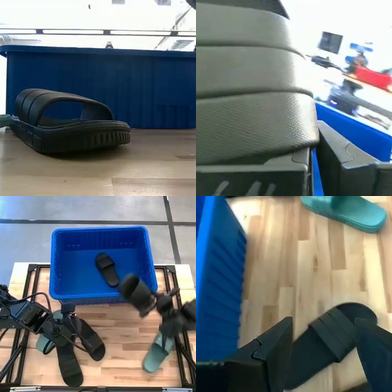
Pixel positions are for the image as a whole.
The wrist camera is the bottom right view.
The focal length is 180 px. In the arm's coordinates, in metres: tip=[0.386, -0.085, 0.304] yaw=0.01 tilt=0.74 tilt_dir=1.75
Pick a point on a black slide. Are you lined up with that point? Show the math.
Black slide: at (334, 334)
Going straight down, the gripper lands at: (336, 353)
Error right in the picture ≈ -0.003 m
Error up in the picture ≈ 0.037 m
Picture right, in the arm's axes = (cos(yaw), sin(yaw)) = (cos(0.01), sin(0.01)) = (1.000, 0.010)
Picture up, in the arm's axes = (-sin(yaw), cos(yaw)) = (-0.010, 1.000)
Move = error right × picture right + error up × picture up = -0.003 × (1.000, 0.010) + 0.037 × (-0.010, 1.000) = (-0.003, 0.037) m
Goal = tip + move = (0.386, -0.085) + (-0.003, 0.037) = (0.383, -0.048) m
Distance to move = √((-0.003)² + 0.037²) = 0.037 m
Lined up (within 0.02 m)? 0.037 ≥ 0.02, so no
